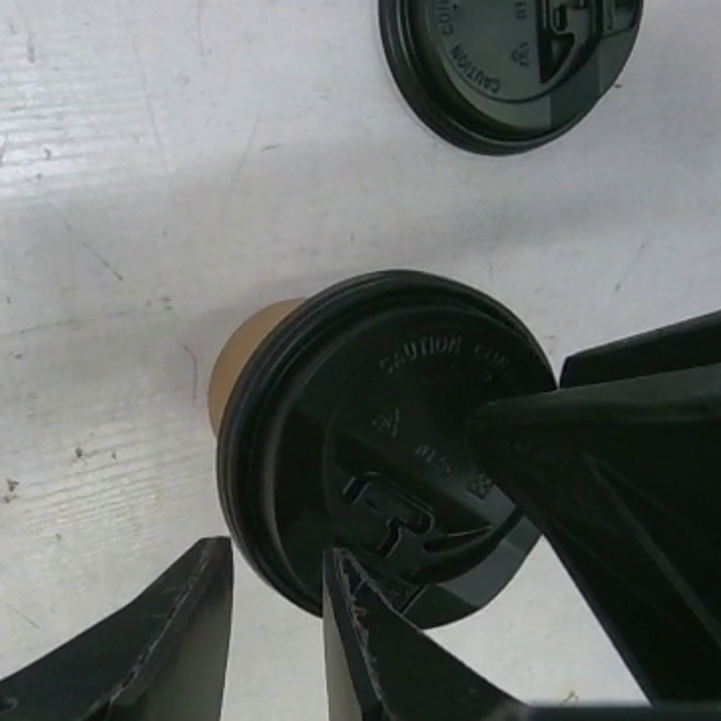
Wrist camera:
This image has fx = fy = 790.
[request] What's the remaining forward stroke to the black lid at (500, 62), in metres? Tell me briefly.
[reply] Around 0.178 metres to go.
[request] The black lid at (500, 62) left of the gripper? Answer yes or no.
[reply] no
